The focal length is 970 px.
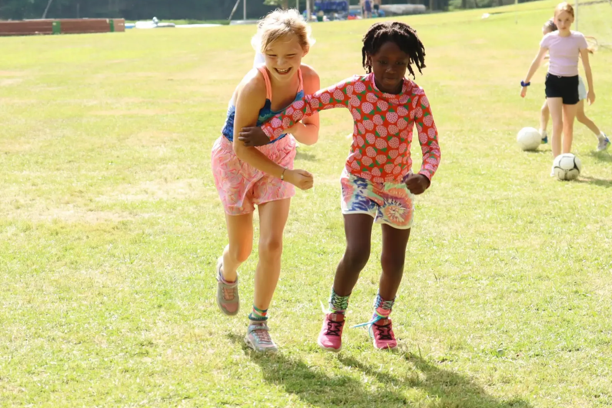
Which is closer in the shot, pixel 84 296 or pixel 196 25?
pixel 84 296

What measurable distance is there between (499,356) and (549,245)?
2584mm

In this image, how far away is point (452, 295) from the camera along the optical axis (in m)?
6.28

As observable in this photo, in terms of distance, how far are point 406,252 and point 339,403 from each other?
3080mm

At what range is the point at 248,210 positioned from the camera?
16.8ft

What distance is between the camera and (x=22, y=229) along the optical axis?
8.09 m

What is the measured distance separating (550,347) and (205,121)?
10.7 meters

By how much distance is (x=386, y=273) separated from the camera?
5.11m

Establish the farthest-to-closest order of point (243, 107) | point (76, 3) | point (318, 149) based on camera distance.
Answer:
1. point (76, 3)
2. point (318, 149)
3. point (243, 107)

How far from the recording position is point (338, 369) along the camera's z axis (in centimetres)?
492

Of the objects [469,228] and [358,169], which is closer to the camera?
[358,169]

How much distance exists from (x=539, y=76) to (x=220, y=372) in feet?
62.0

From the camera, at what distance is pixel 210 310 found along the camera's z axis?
5.93 meters

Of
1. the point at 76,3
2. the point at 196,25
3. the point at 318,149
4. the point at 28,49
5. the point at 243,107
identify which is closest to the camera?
the point at 243,107

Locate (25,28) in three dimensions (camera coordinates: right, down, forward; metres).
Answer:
(-13.45, -8.42, 45.89)

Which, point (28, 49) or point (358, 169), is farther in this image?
point (28, 49)

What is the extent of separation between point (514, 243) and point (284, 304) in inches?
94.0

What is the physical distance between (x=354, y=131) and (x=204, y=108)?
12352 mm

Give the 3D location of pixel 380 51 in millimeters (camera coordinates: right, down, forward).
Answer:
(360, -738, 4680)

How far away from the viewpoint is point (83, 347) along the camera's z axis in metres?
5.21

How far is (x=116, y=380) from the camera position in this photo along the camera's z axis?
470cm

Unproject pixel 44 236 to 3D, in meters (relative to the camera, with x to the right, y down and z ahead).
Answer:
(-2.13, 0.26, 7.84)

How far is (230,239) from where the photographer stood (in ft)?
17.2
